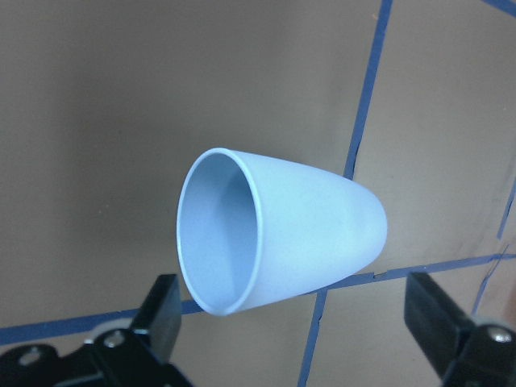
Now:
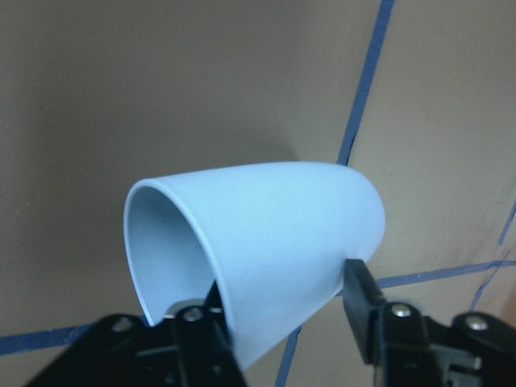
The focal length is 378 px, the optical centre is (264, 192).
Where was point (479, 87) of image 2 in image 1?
[465, 98]
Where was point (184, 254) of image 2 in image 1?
[225, 244]
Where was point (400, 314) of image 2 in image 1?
on the gripper
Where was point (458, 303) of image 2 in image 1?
[464, 294]
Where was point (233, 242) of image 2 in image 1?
[272, 223]
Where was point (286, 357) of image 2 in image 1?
[310, 342]
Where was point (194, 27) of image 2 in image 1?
[228, 64]
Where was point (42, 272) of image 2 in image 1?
[114, 263]
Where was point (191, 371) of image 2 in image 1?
on the gripper
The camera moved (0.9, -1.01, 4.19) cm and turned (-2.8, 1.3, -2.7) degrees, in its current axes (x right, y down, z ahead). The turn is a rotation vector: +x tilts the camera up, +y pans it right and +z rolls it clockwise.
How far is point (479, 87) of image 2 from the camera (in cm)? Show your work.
Match in image 1: (465, 98)
Lens distortion: small
With the camera's turn undone = (465, 98) rotated by (2.8, -1.3, 2.7) degrees = (461, 89)
Parallax in x = 461 - 479 = -18 px
Pixels from centre = 461 - 264 = 197 px
Depth = (focal length * move right - pixels from centre * move ahead) / parallax = (378 * 0.9 - 197 * 4.19) / (-18) = (340.2 - 825.43) / (-18) = -485.23 / (-18) = 27.0 cm
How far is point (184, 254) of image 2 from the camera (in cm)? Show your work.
Match in image 1: (225, 244)
Lens distortion: small
With the camera's turn undone = (225, 244) rotated by (2.8, -1.3, 2.7) degrees = (215, 223)
Parallax in x = 215 - 184 = 31 px
Pixels from centre = 215 - 264 = -49 px
Depth = (focal length * move right - pixels from centre * move ahead) / parallax = (378 * 0.9 - (-49) * 4.19) / 31 = (340.2 - (-205.31)) / 31 = 545.51 / 31 = 17.6 cm
